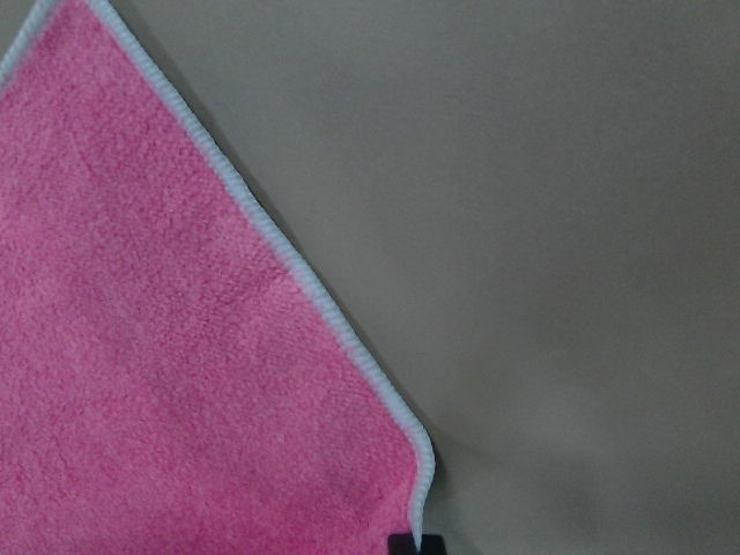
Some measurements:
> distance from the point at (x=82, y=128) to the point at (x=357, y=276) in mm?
approx 115 mm
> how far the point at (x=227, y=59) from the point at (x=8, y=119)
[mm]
Around 100 mm, point to point.
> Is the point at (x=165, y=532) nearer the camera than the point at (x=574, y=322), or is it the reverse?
The point at (x=574, y=322).
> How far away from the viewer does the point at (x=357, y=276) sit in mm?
170 mm, roughly.
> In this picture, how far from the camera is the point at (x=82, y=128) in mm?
It's 192 mm away.
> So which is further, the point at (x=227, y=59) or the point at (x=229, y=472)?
The point at (x=229, y=472) sits farther back.
